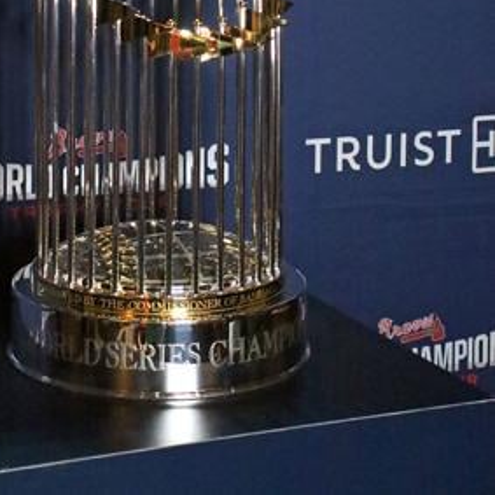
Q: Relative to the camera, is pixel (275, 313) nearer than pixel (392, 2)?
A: Yes
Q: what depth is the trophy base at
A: 2.11 m
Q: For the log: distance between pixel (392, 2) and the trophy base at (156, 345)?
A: 0.64 m
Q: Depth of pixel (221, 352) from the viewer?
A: 2.12 m
